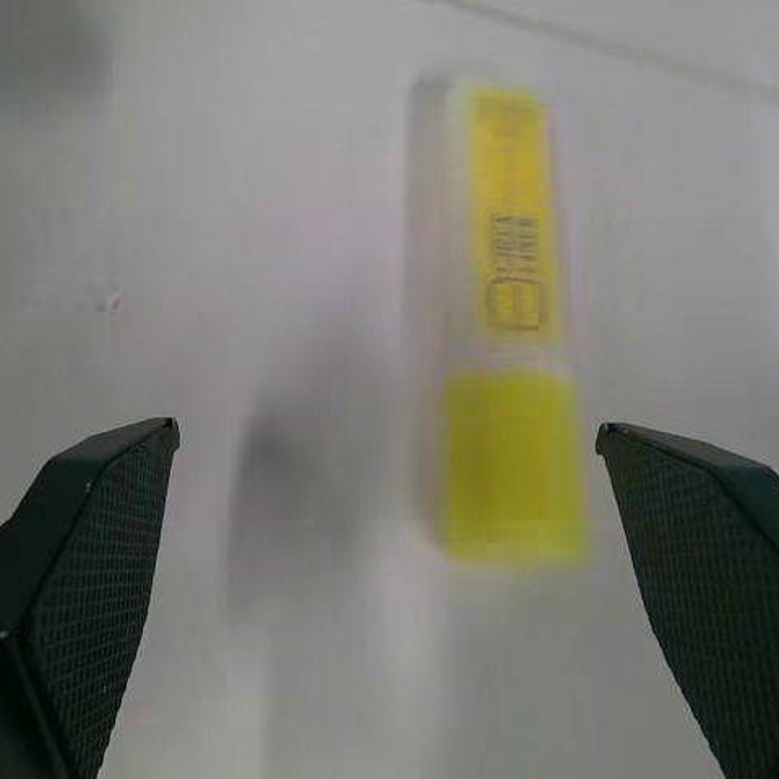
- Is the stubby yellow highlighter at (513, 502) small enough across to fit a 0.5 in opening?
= No.
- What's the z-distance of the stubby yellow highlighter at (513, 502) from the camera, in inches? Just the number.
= 5.2
